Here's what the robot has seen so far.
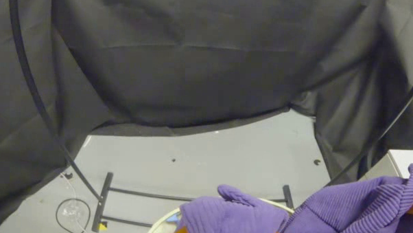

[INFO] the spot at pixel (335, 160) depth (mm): 1077
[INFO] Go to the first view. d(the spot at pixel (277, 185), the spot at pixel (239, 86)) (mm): 555
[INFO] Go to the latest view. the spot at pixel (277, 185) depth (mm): 927
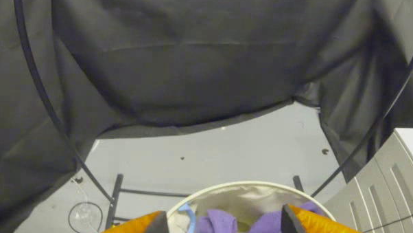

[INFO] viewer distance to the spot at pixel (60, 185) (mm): 851
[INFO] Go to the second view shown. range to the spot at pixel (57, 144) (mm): 850
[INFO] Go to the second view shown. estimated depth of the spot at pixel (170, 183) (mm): 905
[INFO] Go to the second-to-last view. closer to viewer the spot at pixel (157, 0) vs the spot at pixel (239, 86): spot at pixel (157, 0)
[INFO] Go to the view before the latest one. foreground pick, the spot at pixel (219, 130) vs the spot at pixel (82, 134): spot at pixel (82, 134)
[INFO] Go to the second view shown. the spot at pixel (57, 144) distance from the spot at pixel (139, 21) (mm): 727
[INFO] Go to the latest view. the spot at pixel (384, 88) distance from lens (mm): 901
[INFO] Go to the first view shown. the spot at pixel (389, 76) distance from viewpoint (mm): 853
